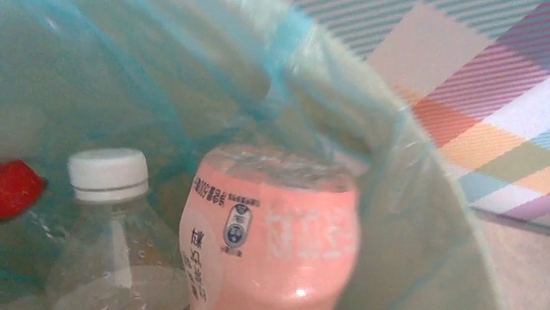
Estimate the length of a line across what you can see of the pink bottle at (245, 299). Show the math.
Physical span ≈ 5.2 cm
Edges: (191, 295), (334, 306)
Apparent span = √((334 - 191)² + (306 - 295)²) = 143 px
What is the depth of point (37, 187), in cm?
19.9
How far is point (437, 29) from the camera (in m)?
0.33
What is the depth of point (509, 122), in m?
0.46
